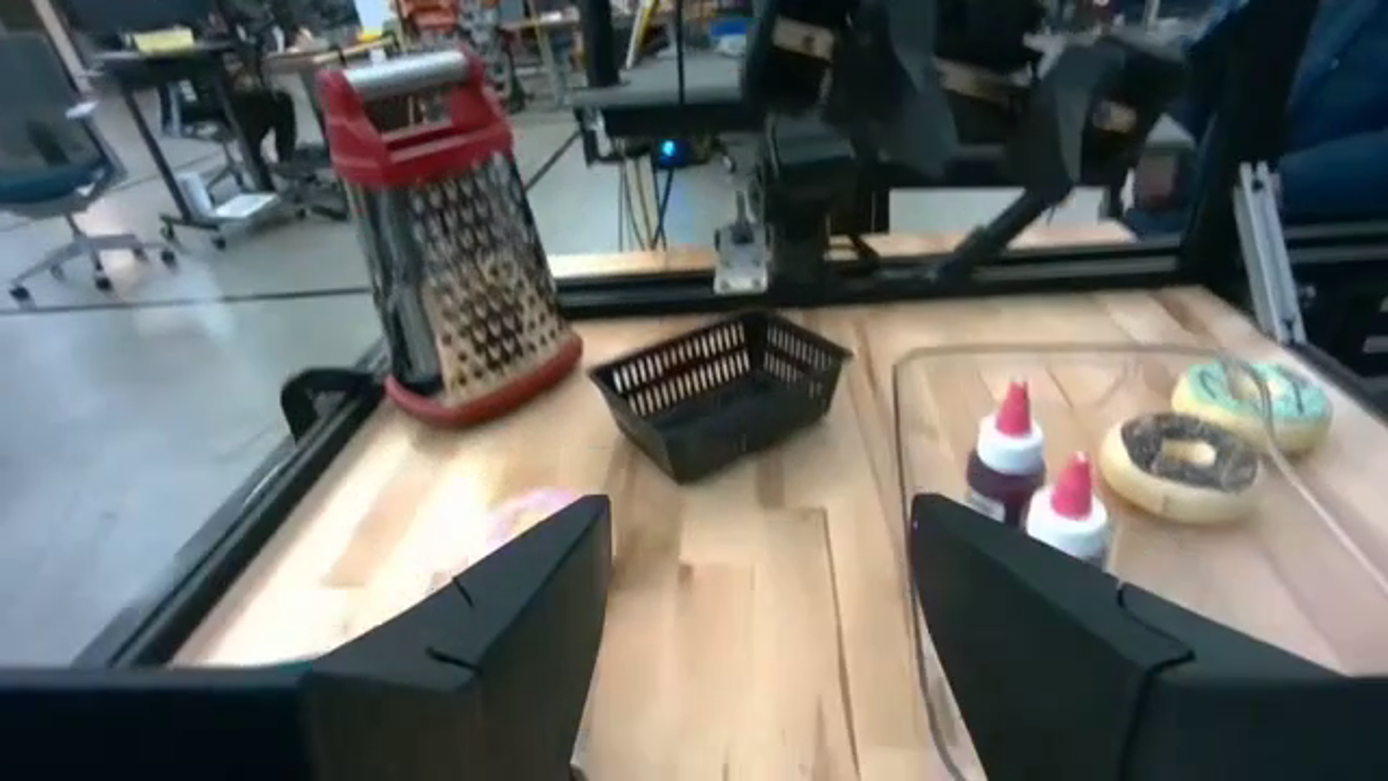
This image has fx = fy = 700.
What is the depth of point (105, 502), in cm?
200.4
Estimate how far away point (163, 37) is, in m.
3.377
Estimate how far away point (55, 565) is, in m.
1.791
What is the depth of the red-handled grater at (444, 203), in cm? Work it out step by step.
Real span: about 25.8 cm
Opposite edges: (410, 57), (495, 415)
Apparent span = sqrt((495 - 410)^2 + (415 - 57)^2) = 368 px
Distance from the camera = focal length * real span / apparent span = 700 * 25.8 / 368 = 49.1 cm
